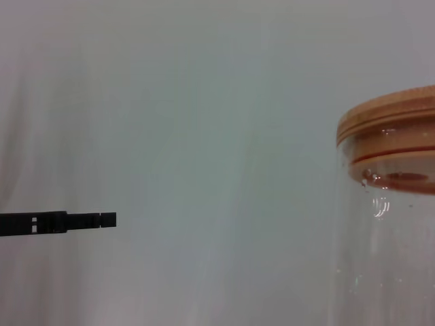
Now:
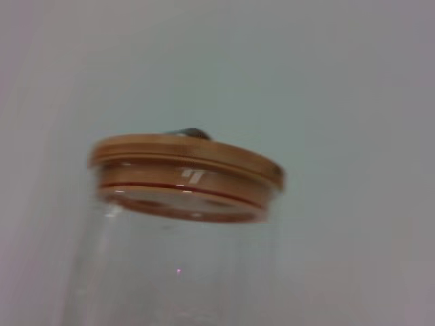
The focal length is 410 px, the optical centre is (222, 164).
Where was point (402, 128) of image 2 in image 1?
out of view
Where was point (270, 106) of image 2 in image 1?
out of view
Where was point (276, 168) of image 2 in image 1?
out of view
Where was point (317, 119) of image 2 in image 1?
out of view
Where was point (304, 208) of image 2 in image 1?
out of view
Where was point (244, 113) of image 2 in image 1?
out of view
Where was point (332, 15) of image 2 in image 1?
out of view
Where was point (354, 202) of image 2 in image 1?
out of view
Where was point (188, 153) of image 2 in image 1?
out of view
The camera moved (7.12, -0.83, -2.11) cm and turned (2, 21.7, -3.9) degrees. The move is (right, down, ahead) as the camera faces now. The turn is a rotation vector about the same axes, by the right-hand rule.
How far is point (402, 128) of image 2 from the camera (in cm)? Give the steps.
In image 1: out of view, so can't triangulate
Depth by eye ~ 43.2 cm
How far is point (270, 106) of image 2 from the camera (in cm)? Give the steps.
In image 1: out of view, so can't triangulate
Depth by eye ~ 47.6 cm
